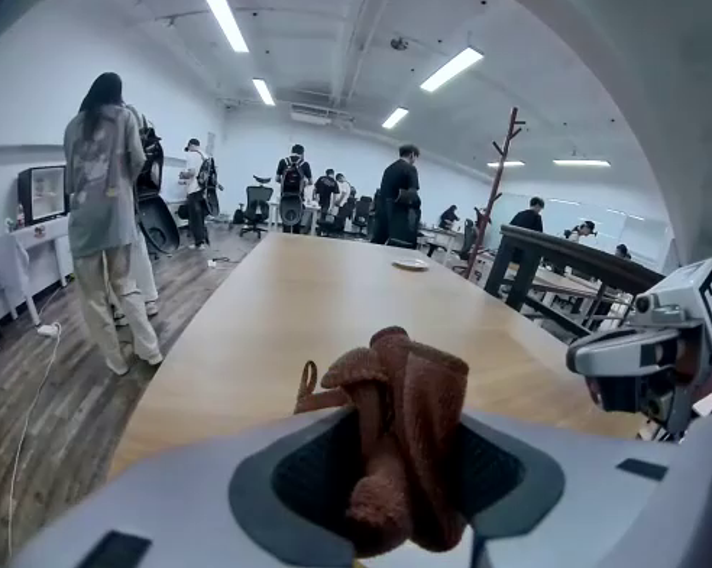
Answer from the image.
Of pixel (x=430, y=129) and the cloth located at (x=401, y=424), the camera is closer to the cloth located at (x=401, y=424).
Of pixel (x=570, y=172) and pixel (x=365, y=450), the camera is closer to pixel (x=365, y=450).
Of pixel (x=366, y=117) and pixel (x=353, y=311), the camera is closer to pixel (x=353, y=311).
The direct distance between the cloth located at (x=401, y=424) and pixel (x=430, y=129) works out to five hundred fifty-seven centimetres.
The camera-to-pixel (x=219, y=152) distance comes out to four hundred seven centimetres.
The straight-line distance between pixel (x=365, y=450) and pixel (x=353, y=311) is thirty-two centimetres.
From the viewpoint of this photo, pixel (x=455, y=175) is four hundred fifty-five centimetres away.
